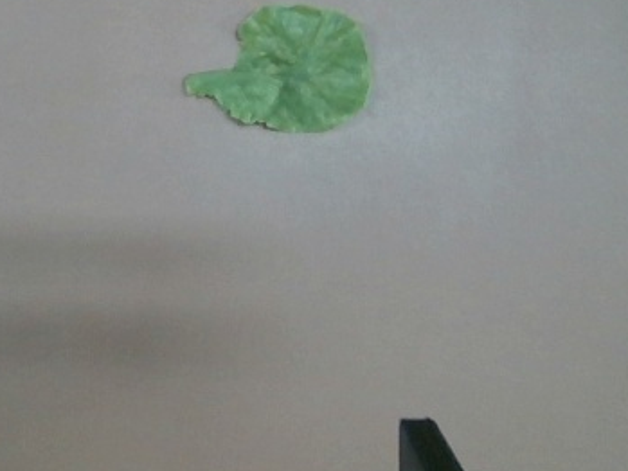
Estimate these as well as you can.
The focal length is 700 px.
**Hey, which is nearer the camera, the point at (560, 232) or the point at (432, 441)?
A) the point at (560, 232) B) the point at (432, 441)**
B

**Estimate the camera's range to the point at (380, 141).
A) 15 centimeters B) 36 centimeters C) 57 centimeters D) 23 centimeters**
C

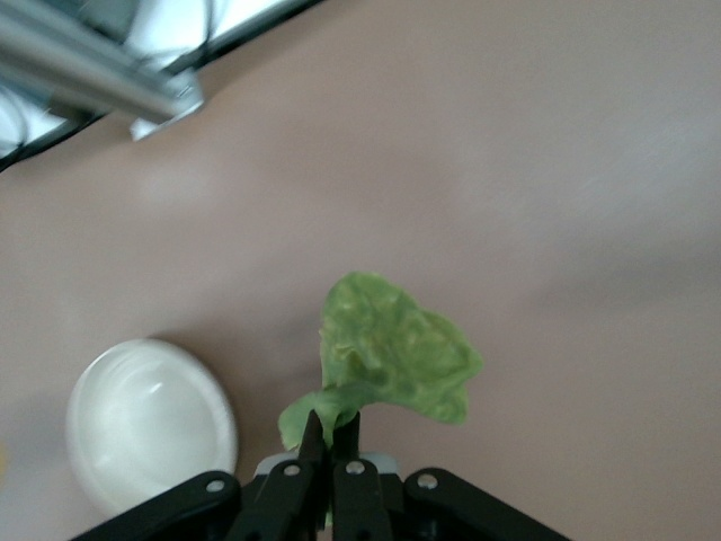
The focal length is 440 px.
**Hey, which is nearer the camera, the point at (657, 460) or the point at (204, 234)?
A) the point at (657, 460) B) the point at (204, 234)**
A

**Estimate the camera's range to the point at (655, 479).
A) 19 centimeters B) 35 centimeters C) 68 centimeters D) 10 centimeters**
B

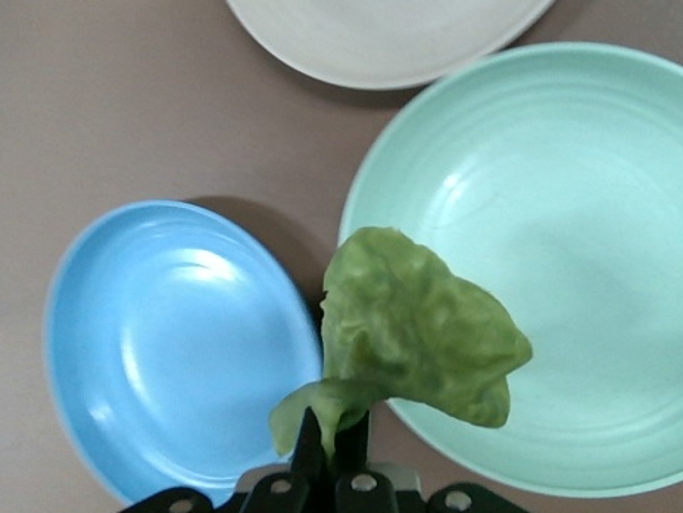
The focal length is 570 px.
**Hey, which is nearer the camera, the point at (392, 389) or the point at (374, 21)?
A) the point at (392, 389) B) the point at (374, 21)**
A

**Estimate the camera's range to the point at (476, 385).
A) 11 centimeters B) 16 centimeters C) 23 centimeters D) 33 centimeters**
B

